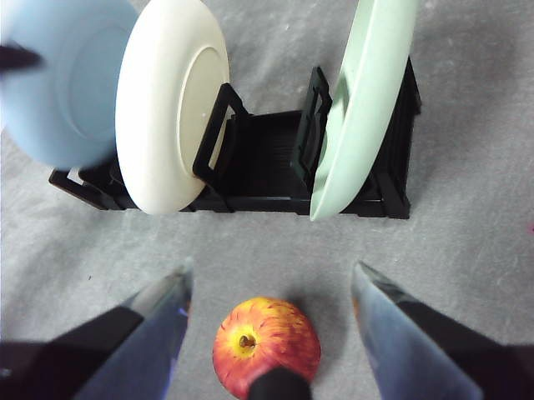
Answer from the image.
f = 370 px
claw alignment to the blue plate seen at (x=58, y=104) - Left by 185 mm, then up by 30 mm.
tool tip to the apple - 132 mm.
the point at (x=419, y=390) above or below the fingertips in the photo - Below.
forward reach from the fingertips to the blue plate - 219 mm.
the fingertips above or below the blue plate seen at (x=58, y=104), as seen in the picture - Below.
